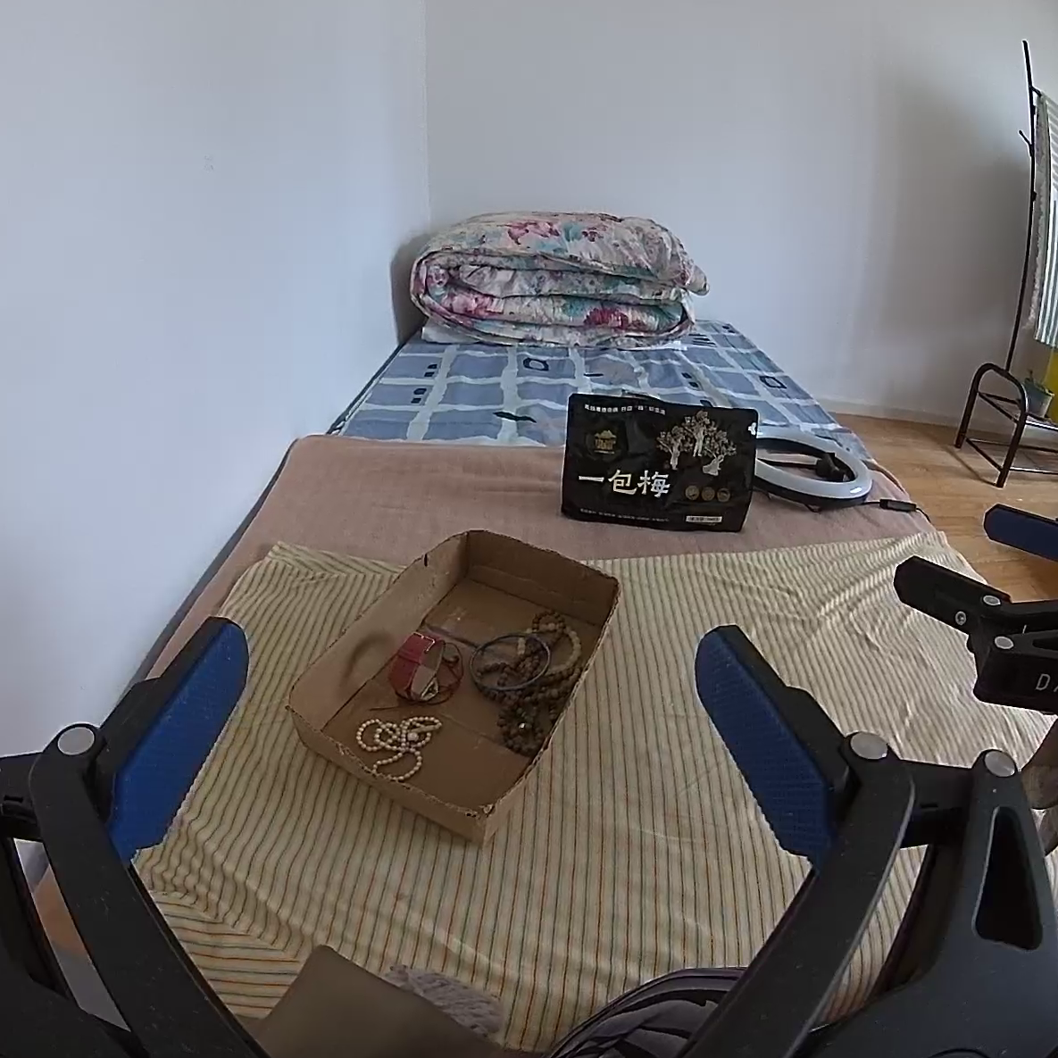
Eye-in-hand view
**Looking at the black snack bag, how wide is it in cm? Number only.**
15.2

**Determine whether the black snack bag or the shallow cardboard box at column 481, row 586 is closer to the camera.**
shallow cardboard box

